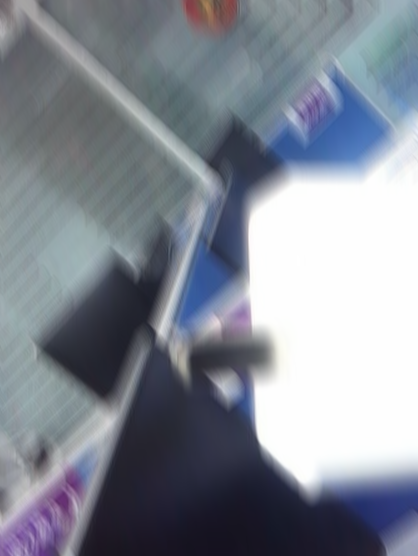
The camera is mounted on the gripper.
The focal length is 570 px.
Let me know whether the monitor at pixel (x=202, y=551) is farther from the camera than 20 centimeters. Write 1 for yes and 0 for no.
1
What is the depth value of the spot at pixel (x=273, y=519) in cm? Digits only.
51
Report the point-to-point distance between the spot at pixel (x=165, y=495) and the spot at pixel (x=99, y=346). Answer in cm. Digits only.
84
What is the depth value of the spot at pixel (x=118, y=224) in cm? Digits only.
186
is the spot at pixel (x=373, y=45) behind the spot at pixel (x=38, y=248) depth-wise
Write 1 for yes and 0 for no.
0
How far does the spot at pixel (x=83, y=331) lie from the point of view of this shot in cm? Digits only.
122
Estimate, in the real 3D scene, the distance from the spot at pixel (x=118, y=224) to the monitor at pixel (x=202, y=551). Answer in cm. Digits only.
153
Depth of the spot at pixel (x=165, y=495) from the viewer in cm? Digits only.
41
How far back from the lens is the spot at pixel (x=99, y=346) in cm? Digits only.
122
